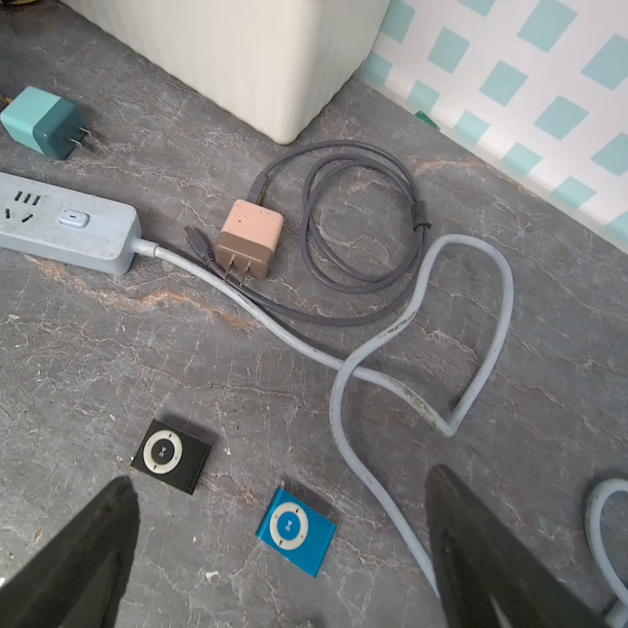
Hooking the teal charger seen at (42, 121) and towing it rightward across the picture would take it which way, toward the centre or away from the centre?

toward the centre

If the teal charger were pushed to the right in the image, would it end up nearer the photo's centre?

yes

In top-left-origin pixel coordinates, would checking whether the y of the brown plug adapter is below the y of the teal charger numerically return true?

no

